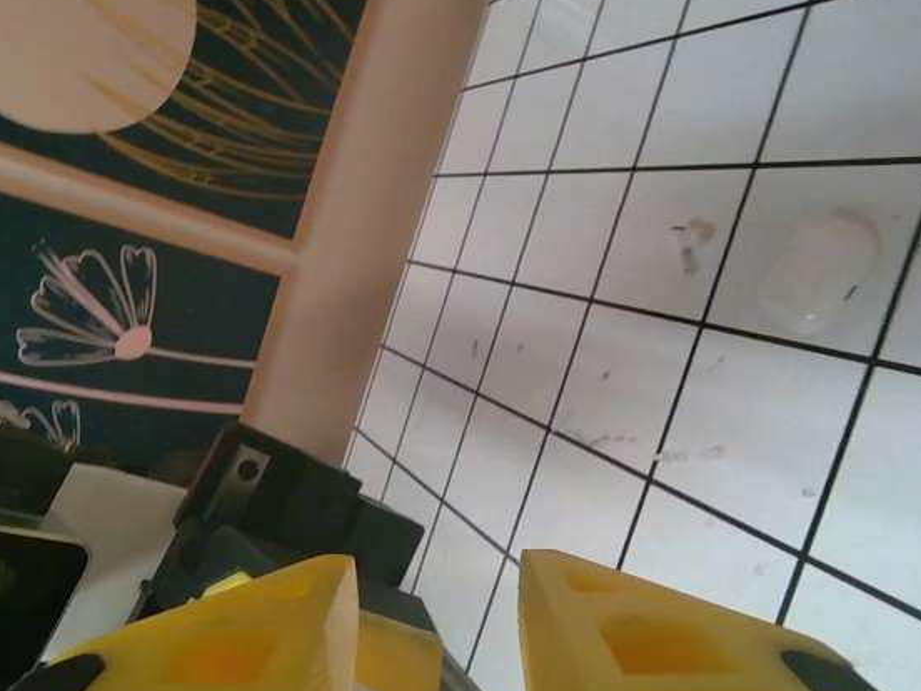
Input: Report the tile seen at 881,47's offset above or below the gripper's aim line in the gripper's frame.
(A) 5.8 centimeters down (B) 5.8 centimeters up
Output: B
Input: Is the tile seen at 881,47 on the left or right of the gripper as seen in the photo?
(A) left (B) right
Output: B
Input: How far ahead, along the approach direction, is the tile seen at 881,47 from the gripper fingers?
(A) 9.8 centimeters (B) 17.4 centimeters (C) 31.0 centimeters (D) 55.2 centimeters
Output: C
